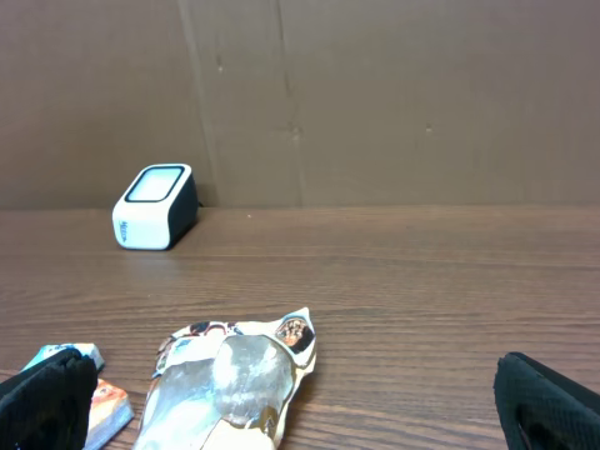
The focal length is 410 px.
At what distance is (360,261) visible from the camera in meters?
0.484

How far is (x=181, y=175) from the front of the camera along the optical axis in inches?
23.42

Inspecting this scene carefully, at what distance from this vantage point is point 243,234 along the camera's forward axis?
58.7cm

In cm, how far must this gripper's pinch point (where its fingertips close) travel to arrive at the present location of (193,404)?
21.3

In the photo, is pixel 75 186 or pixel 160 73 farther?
pixel 75 186

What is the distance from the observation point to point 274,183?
65.4 centimetres

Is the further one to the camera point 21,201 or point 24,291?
point 21,201

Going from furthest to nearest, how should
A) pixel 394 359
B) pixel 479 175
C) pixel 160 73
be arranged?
pixel 160 73, pixel 479 175, pixel 394 359

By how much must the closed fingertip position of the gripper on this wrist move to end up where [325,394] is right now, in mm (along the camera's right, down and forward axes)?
(20, 97, 220)

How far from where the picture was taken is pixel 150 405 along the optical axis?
0.957ft

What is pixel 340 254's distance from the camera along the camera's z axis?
50.4 centimetres

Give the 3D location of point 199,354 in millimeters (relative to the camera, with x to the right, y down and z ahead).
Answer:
(-79, 102, 320)

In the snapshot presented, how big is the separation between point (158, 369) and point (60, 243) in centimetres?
41.0

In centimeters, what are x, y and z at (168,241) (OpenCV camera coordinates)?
(-18.1, 2.3, 55.8)

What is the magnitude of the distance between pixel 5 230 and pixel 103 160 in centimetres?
20.6

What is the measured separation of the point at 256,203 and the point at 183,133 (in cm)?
16.3

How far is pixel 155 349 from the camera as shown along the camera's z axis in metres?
0.384

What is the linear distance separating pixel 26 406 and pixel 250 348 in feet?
0.815

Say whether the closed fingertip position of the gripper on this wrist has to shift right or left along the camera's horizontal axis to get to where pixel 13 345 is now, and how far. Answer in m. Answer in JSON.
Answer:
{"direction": "left", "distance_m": 0.293}

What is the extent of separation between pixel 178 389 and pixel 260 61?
0.450 meters

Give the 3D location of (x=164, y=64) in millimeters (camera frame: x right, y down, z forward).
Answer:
(-204, -242, 609)

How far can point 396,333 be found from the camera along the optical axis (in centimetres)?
36.8

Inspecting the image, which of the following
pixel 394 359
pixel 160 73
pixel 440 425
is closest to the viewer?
pixel 440 425

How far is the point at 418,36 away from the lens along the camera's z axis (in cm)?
51.1

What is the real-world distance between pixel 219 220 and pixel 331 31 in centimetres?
31.9

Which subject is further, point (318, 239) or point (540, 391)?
point (318, 239)

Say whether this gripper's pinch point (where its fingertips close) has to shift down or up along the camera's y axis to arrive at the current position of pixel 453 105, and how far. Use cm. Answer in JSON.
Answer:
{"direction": "up", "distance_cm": 19.4}
